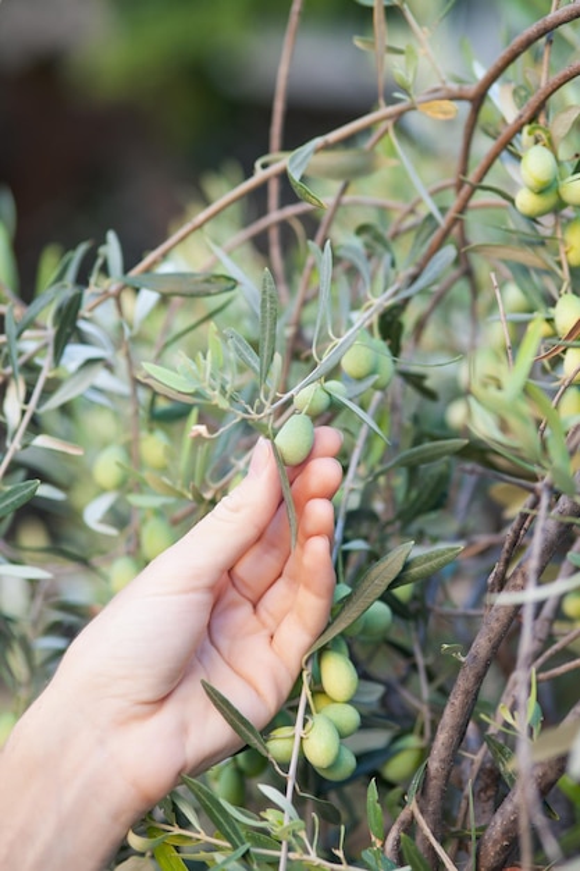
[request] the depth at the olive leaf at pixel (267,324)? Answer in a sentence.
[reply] The camera is separated from the olive leaf at pixel (267,324) by 25.1 in.
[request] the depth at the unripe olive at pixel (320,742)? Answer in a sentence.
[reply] The camera is separated from the unripe olive at pixel (320,742) by 24.9 in.
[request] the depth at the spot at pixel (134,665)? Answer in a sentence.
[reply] The camera is separated from the spot at pixel (134,665) by 25.5 in.
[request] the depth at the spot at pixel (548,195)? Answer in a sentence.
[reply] The camera is separated from the spot at pixel (548,195) by 26.6 in.
